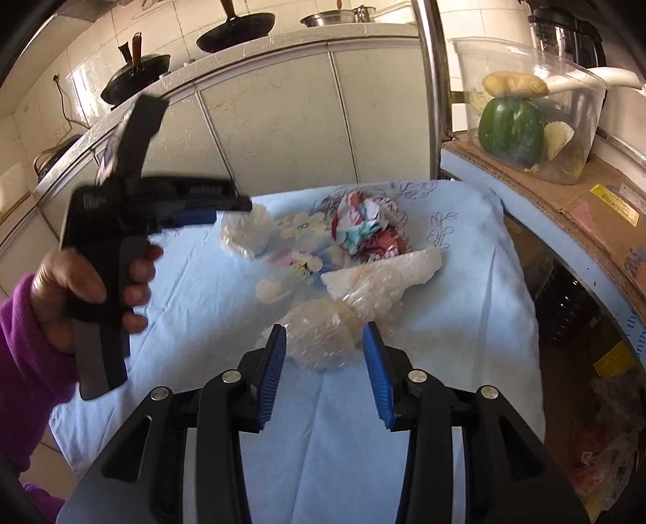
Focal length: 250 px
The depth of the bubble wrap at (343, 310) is 152mm.
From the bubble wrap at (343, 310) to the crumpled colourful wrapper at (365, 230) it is 69mm.
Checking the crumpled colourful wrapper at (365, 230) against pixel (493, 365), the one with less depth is pixel (493, 365).
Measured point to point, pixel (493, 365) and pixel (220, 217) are 367mm apart.
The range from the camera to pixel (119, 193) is 105mm.
